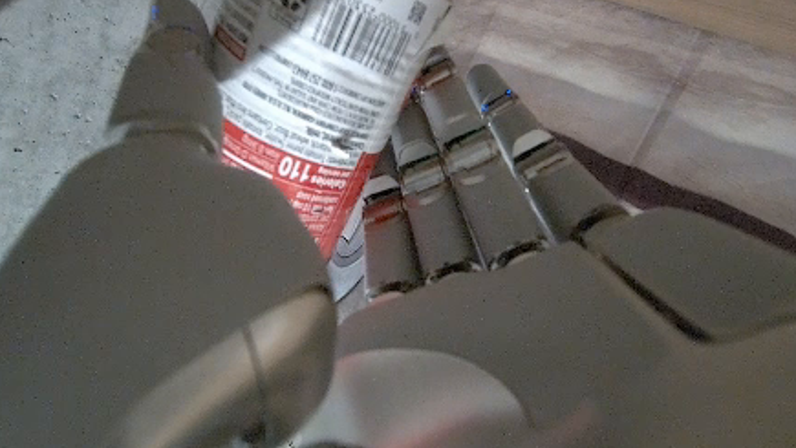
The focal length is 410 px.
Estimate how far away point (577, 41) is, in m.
0.495
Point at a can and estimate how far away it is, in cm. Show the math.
Position in the image: (335, 10)
Edges: (216, 22), (398, 108)
Size in pixels = sqrt((398 - 216)^2 + (108 - 22)^2) = 201 px
Physical size ≈ 5.0 cm
Distance from the camera = focal length * physical size / size in pixels = 410 * 5.0 / 201 = 10.2 cm
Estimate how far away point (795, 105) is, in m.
0.368
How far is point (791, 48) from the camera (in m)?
0.363
